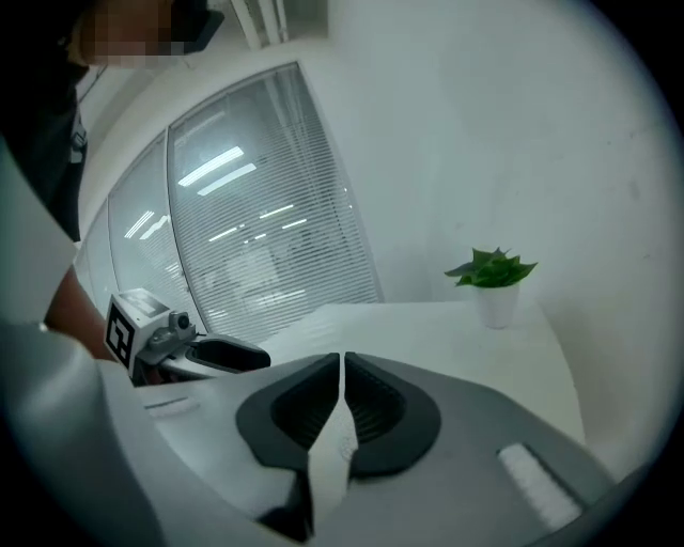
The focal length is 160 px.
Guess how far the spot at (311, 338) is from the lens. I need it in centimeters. approximately 52.3 centimeters
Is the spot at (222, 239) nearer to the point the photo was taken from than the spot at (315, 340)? no
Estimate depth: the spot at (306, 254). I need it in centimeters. approximately 86.8 centimeters
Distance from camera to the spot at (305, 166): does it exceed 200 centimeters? no
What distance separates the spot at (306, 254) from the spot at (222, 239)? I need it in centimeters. approximately 52.2 centimeters
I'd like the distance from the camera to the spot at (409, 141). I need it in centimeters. approximately 56.3 centimeters
